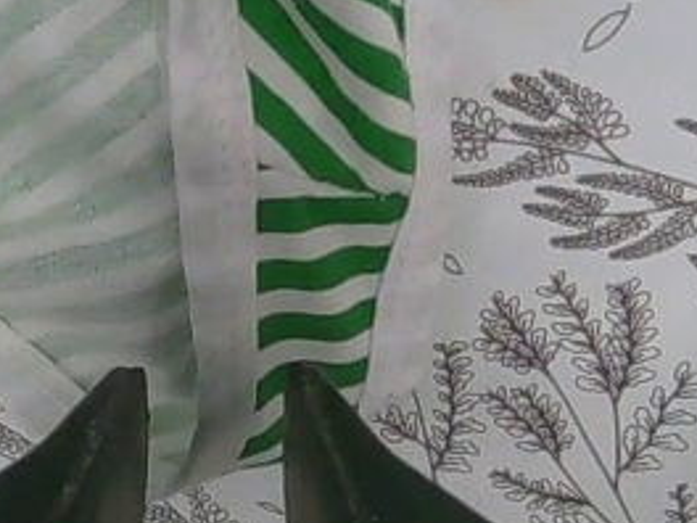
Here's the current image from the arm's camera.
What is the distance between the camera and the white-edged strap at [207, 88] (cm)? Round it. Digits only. 14
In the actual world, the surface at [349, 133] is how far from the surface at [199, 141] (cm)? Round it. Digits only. 2
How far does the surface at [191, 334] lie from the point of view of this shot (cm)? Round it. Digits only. 17
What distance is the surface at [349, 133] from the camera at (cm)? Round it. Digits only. 15
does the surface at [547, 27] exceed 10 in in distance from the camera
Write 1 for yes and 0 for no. 0
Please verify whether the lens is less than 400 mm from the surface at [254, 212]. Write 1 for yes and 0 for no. 1
